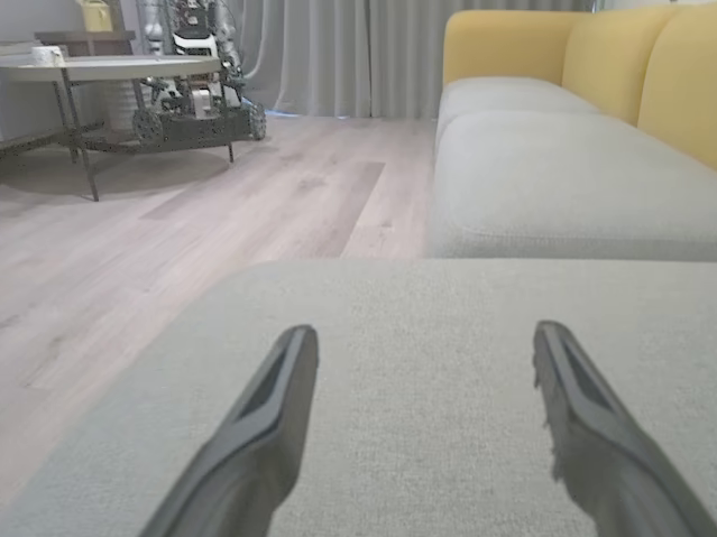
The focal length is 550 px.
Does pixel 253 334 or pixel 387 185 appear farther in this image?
pixel 387 185

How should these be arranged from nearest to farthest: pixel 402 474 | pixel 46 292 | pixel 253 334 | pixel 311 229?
pixel 402 474 → pixel 253 334 → pixel 46 292 → pixel 311 229

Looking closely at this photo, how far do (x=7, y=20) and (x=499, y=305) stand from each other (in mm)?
2995

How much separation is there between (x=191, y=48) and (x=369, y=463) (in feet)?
9.029

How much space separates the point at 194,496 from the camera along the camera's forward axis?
0.233 ft

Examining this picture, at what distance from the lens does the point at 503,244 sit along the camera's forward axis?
750mm

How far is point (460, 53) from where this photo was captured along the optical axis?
2.685 meters

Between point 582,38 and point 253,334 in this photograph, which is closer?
point 253,334

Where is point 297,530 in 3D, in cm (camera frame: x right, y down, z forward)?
(-3.0, 13.3, 28.6)

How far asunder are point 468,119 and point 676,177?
714 millimetres

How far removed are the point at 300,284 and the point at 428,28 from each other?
3.282 metres

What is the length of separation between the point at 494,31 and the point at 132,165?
1.801 meters

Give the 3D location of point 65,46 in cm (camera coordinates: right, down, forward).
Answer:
(-131.2, -100.2, 256.0)

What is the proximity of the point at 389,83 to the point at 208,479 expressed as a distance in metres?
3.740

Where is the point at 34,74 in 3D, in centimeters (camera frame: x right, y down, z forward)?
(-111.4, -67.1, 197.4)

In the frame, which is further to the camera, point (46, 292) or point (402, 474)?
point (46, 292)

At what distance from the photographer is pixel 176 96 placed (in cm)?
287.8

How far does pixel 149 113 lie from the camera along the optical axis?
278.8cm

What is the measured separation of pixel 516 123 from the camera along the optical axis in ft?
4.325

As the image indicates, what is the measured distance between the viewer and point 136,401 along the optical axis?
0.408 metres

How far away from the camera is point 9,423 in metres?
1.013

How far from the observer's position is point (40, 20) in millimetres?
2809

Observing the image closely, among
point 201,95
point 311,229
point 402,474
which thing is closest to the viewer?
point 402,474
